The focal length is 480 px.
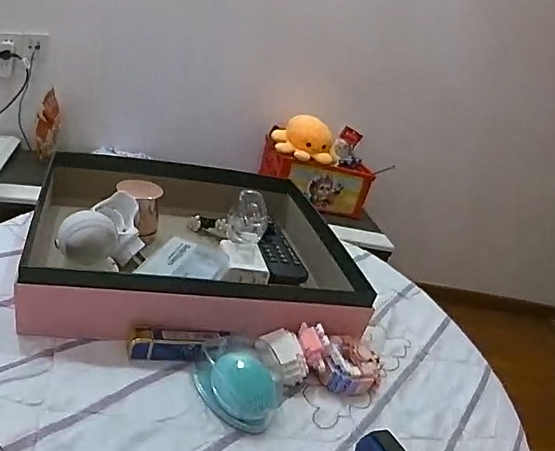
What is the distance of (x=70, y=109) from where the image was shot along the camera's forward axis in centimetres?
138.9

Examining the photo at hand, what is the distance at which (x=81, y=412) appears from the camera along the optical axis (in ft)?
0.857

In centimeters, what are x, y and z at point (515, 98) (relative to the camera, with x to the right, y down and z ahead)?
(102.6, -55.3, 179.2)

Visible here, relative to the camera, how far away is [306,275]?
0.461 m

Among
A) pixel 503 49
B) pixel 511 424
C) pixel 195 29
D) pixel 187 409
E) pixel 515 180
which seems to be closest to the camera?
pixel 187 409

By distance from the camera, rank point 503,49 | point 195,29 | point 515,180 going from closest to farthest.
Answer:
point 195,29 < point 503,49 < point 515,180

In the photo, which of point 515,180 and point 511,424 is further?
point 515,180

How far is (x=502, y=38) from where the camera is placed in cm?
165.6

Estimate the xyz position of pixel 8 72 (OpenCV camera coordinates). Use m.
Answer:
(-0.795, -0.511, 1.267)

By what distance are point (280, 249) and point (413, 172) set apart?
1471mm

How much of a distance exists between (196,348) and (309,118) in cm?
120.8

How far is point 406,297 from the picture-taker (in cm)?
52.3

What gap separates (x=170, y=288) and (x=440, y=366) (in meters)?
0.271

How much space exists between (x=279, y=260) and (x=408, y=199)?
1519 mm

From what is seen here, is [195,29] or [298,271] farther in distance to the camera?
[195,29]

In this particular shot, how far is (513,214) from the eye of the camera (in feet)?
6.800

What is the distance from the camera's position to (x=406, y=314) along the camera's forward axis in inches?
19.34

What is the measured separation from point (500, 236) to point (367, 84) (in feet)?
3.375

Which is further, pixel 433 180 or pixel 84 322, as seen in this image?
pixel 433 180

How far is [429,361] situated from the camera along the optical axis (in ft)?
1.406

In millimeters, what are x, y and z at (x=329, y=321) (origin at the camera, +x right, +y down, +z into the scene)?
(43, 76, 383)

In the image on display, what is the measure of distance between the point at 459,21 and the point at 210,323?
66.17 inches

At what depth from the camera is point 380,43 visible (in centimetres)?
156.2
